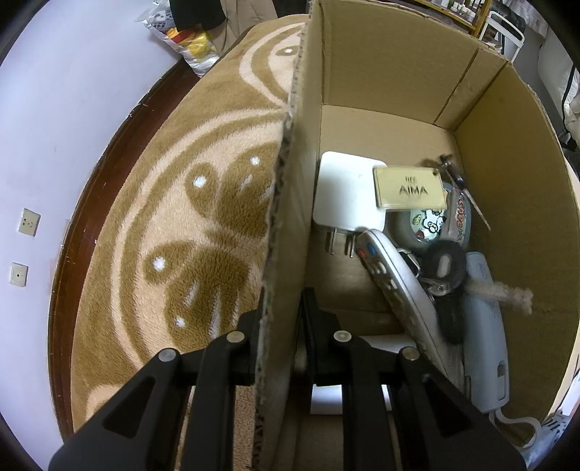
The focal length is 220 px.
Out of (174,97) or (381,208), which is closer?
(381,208)

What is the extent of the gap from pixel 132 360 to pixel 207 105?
26.9 centimetres

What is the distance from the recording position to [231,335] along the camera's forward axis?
0.246 feet

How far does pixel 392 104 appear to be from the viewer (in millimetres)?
151

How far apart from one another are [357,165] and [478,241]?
0.396 ft

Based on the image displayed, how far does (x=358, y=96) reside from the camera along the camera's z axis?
0.498 ft

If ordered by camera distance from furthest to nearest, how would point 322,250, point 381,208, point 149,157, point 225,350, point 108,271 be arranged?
point 149,157
point 108,271
point 322,250
point 381,208
point 225,350

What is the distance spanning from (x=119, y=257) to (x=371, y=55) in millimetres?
266

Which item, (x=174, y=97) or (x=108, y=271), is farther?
(x=174, y=97)

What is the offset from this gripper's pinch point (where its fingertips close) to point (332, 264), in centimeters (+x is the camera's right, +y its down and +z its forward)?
(3.0, -1.7, 1.1)

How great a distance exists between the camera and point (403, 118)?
16.0 cm

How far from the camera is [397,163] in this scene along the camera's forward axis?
15.2 cm

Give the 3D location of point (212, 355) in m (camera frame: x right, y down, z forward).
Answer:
(-0.025, 0.040, 0.064)

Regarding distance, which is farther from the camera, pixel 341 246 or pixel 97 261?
pixel 97 261

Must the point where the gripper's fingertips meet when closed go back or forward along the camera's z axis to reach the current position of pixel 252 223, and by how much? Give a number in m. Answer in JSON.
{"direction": "forward", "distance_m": 0.037}

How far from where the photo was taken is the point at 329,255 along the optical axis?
0.142 meters

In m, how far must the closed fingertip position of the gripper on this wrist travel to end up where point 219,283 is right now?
0.056

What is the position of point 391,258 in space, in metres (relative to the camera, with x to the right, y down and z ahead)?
(0.052, 0.011, 0.103)

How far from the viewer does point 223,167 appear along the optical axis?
18.0 cm

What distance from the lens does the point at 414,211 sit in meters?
0.121

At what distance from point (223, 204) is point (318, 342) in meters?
0.132

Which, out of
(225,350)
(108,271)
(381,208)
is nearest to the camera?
(225,350)

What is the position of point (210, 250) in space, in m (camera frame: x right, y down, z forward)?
(-0.058, 0.011, 0.163)

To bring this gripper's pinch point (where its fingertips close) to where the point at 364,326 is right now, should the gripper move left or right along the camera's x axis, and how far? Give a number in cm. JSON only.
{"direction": "right", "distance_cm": 5.1}

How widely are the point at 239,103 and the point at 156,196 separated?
126 millimetres

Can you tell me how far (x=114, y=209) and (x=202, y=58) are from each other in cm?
90.7

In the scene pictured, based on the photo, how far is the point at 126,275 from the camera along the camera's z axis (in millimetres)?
161
